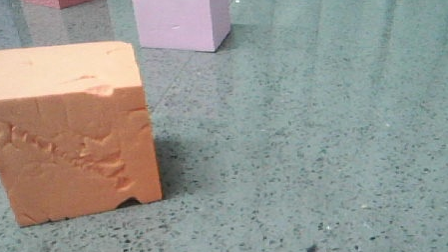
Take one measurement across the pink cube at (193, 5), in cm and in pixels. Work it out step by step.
Actual span: about 7.9 cm
Opposite edges: (133, 5), (228, 5)
Span in the image = 228 - 133 = 95 px
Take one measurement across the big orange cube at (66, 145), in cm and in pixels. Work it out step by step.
Actual span: about 8.2 cm
Opposite edges: (48, 46), (79, 215)
Span in the image = sqrt((79 - 48)^2 + (215 - 46)^2) = 172 px
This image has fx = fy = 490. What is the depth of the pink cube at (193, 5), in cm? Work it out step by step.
Distance = focal length * actual span / span in the image = 490 * 7.9 / 95 = 40.7 cm
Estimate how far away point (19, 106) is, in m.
0.192
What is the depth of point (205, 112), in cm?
31.5
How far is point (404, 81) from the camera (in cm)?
36.2
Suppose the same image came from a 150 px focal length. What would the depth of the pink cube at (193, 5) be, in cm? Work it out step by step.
Distance = focal length * actual span / span in the image = 150 * 7.9 / 95 = 12.5 cm
